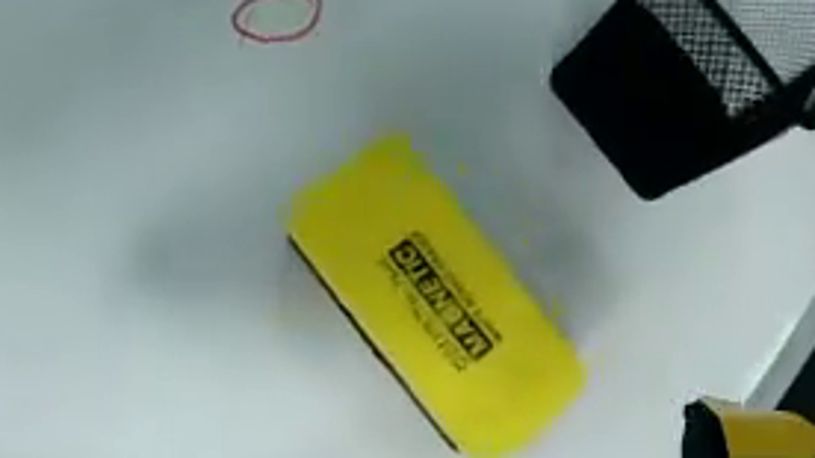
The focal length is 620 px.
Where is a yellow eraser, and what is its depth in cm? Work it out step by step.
Pixel: (379, 229)
Endpoints: (376, 348), (496, 252)
Apparent size = sqrt((496 - 376)**2 + (348 - 252)**2) = 154 px
Physical size ~ 5.0 cm
Distance from the camera = focal length * physical size / apparent size = 620 * 5.0 / 154 = 20.1 cm
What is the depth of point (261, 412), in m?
0.197
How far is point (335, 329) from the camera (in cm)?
20.9
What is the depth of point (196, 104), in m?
0.234
